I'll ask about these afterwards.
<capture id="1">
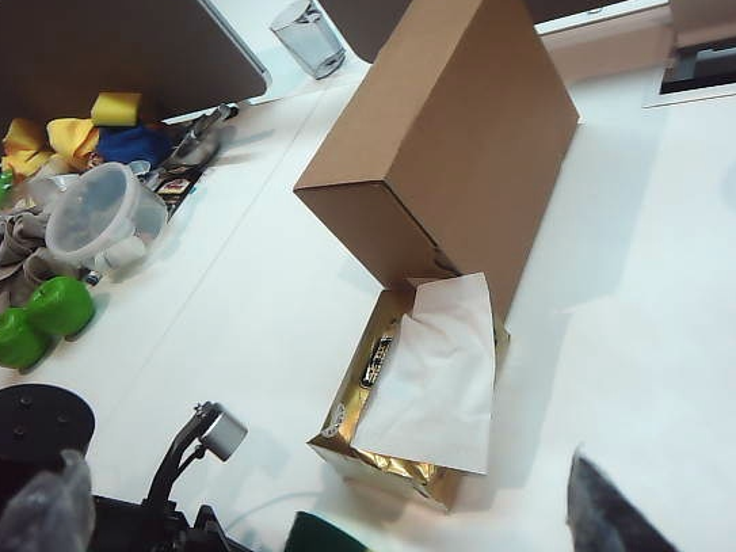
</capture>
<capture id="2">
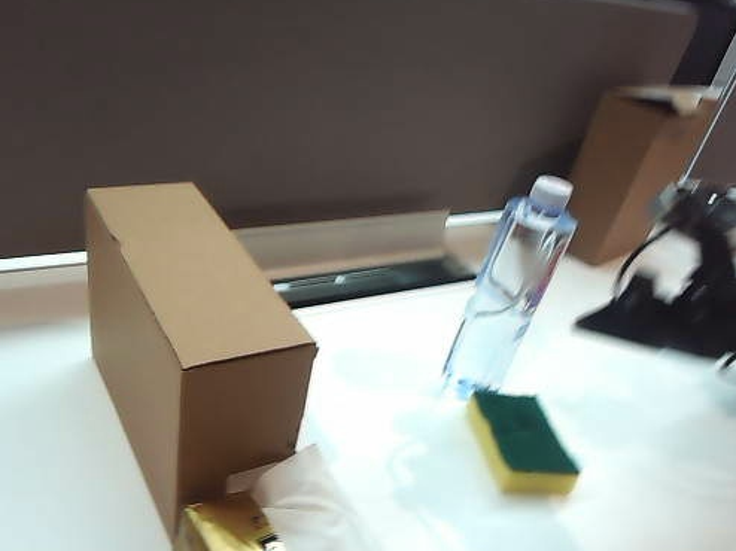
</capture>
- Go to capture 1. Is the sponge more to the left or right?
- left
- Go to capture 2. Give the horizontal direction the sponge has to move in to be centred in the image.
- left
